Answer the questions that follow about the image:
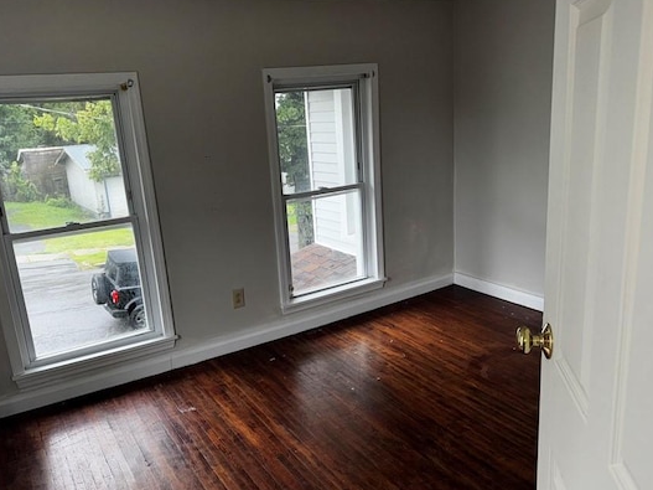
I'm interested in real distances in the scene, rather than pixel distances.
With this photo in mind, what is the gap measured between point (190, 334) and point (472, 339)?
1.78 metres

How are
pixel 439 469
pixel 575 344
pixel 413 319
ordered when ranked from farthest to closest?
pixel 413 319 → pixel 439 469 → pixel 575 344

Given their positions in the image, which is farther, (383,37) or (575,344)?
(383,37)

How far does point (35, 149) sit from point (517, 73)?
2.94 metres

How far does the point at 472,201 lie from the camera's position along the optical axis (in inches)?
164

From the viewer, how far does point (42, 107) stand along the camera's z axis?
8.75 feet

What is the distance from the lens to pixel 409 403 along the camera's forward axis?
2.80m

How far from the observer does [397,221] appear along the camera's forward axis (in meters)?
4.03

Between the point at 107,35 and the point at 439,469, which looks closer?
the point at 439,469

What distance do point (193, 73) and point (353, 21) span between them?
45.0 inches

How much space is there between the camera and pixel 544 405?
1244 millimetres

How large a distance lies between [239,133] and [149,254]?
0.88m

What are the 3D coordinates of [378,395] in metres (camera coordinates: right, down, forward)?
(0.27, 0.80, 2.89)

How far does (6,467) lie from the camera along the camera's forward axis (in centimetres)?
242

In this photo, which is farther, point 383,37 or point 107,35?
point 383,37

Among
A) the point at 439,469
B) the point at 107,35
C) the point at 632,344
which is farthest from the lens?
the point at 107,35

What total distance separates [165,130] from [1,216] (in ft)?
3.05

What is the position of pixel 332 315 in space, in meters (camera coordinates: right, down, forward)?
(0.04, 0.50, 3.84)

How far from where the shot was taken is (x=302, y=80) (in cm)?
339

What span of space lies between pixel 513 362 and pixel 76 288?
2498 millimetres

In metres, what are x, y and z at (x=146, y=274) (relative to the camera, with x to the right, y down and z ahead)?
(-1.03, 0.17, 3.08)

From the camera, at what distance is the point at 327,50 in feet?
11.3

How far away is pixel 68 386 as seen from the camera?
116 inches
